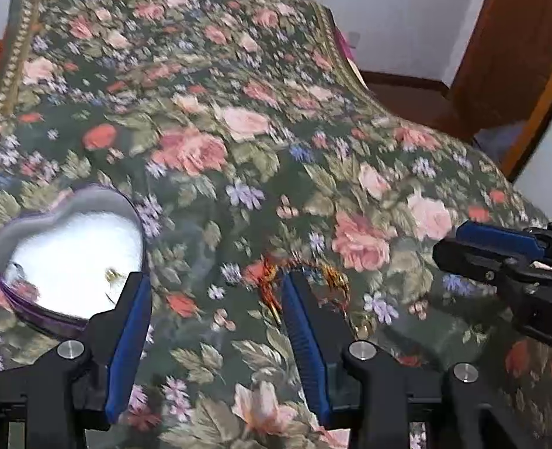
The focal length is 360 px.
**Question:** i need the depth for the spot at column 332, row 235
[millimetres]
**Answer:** 286

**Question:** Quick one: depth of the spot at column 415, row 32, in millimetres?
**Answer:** 1740

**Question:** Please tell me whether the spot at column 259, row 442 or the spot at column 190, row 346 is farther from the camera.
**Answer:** spot at column 190, row 346

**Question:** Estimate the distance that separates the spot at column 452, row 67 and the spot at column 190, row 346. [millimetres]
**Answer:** 2421

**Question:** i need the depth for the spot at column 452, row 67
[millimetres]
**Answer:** 1991

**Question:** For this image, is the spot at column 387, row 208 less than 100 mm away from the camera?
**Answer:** No.

